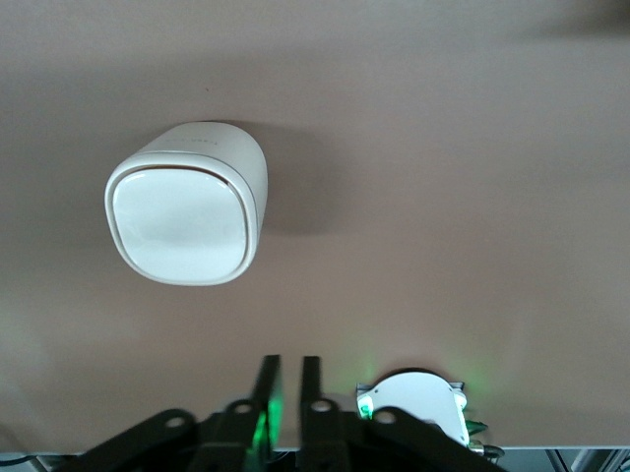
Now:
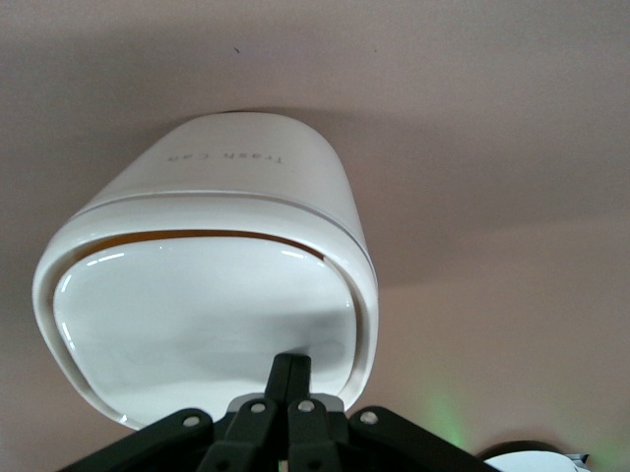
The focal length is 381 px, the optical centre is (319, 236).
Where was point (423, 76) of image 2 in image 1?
[309, 106]
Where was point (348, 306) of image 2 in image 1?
[238, 208]
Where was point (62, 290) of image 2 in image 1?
[116, 192]
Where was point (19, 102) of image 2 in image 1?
[86, 111]
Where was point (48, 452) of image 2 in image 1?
[70, 358]
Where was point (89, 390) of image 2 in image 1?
[123, 249]
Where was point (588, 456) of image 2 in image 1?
[464, 384]
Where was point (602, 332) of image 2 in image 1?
[452, 279]
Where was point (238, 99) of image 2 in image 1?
[207, 114]
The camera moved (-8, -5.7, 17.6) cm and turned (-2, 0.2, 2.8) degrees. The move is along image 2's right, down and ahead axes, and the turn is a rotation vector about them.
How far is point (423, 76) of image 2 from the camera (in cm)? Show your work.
Match in image 1: (309, 106)
Lens distortion: small
Without the rotation = (309, 106) rotated by (2, -0.2, -2.8) degrees = (301, 92)
Parallax in x = 301 − 423 = -122 px
Pixels from centre = 301 − 319 = -18 px
Depth = (focal length × move right − pixels from centre × move ahead) / parallax = (381 × (-8) − (-18) × 17.6) / (-122) = (-3048 − (-316.8)) / (-122) = -2731.2 / (-122) = 22.4 cm
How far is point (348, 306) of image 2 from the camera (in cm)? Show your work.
Match in image 1: (238, 208)
Lens distortion: small
Without the rotation = (238, 208) rotated by (2, -0.2, -2.8) degrees = (235, 199)
Parallax in x = 235 − 348 = -113 px
Pixels from centre = 235 − 319 = -84 px
Depth = (focal length × move right − pixels from centre × move ahead) / parallax = (381 × (-8) − (-84) × 17.6) / (-113) = (-3048 − (-1478.4)) / (-113) = -1569.6 / (-113) = 13.9 cm
